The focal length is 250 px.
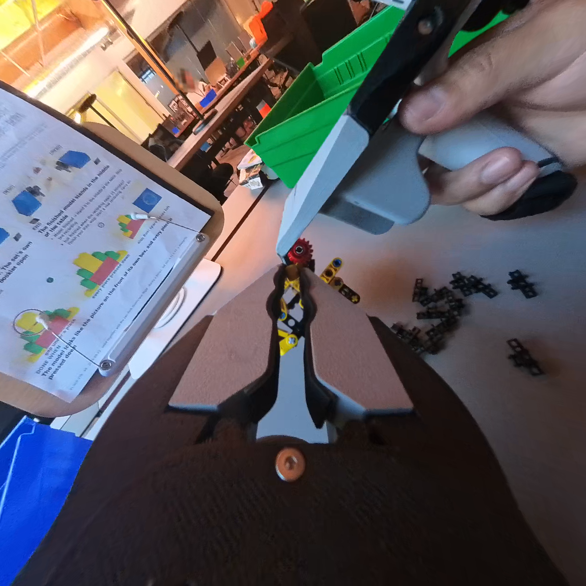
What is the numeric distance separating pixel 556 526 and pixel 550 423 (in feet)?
0.133

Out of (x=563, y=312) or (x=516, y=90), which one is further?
(x=563, y=312)

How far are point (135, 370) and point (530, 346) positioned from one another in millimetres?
472

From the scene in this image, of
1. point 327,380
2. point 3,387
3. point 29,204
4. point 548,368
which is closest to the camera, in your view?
point 327,380

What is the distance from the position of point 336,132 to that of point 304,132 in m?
0.250

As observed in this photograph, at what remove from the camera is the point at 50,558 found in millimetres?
42

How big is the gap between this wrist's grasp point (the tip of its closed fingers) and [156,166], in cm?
33.1

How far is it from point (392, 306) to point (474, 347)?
62mm

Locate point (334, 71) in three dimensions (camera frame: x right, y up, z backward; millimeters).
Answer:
(70, 374, -416)

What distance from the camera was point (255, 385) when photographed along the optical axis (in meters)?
0.069

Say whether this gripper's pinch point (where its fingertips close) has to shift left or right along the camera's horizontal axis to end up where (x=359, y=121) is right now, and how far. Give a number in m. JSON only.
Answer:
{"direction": "right", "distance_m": 0.027}

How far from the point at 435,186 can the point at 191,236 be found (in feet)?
0.996

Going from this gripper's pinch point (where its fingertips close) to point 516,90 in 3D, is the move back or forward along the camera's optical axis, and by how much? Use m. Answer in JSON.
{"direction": "back", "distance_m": 0.047}

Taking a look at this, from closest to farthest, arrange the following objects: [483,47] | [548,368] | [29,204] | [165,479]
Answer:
[165,479] < [483,47] < [548,368] < [29,204]

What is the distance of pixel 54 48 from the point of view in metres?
4.412

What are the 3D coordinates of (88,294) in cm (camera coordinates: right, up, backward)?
(-25.0, -0.2, -30.0)

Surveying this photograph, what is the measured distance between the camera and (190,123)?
16.123ft

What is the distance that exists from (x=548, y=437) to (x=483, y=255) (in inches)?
4.64

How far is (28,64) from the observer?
4213 millimetres

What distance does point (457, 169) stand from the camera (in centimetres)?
14.0

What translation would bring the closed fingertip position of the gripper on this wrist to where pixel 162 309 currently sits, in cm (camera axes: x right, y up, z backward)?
(-17.1, -3.7, -17.0)

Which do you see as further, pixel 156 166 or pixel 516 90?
pixel 156 166

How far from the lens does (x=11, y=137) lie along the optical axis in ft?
1.008

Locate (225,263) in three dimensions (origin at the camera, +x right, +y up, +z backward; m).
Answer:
(-0.119, 0.052, -0.431)

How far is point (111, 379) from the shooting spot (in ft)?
0.968

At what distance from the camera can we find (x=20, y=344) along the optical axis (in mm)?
271

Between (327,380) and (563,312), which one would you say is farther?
(563,312)
